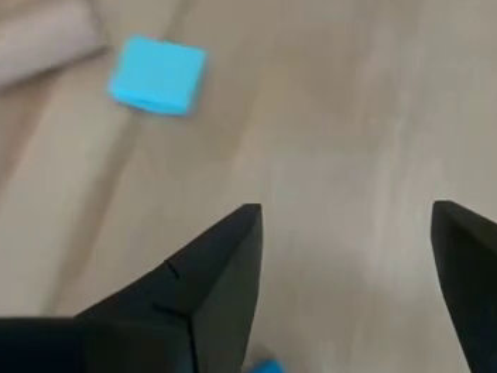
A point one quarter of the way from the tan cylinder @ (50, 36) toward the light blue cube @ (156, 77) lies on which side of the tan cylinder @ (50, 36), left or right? right
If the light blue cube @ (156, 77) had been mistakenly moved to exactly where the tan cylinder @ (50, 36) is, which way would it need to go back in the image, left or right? right
